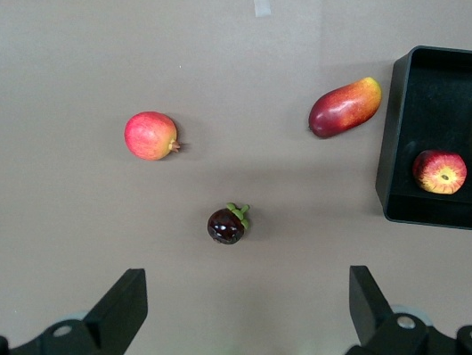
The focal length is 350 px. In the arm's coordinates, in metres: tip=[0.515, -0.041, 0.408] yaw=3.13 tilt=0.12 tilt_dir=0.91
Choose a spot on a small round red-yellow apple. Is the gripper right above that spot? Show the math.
Small round red-yellow apple: pixel (438, 169)
Where the gripper would land: (283, 136)
Gap right in the picture ≈ 0.228 m
Gap up in the picture ≈ -0.041 m
Picture right, in the arm's axes = (cos(yaw), sin(yaw)) = (cos(3.13), sin(3.13)) = (-1.000, 0.012)
Picture up, in the arm's axes = (-sin(yaw), cos(yaw)) = (-0.012, -1.000)
Move = gap right · picture right + gap up · picture up = 0.228 · (-1.000, 0.012) + (-0.041) · (-0.012, -1.000) = (-0.228, 0.044) m
Goal = tip + move = (0.515, -0.041) + (-0.228, 0.044) = (0.287, 0.003) m
Distance to move = √((-0.228)² + 0.044²) = 0.232 m
Lined up (within 0.02 m)? 0.232 ≥ 0.02, so no
